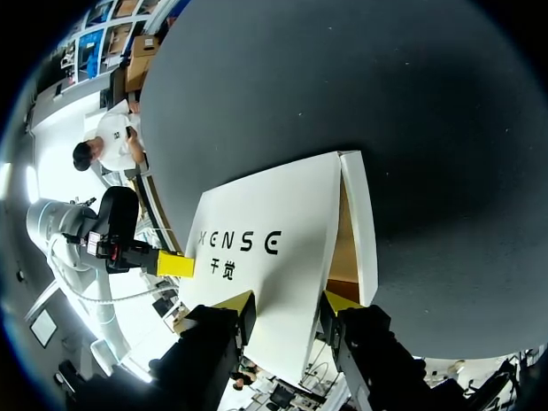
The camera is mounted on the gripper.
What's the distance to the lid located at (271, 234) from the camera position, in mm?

around 136 millimetres

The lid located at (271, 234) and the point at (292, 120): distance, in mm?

around 107 millimetres

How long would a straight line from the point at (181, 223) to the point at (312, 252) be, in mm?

around 489 millimetres

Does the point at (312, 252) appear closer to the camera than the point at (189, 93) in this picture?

yes

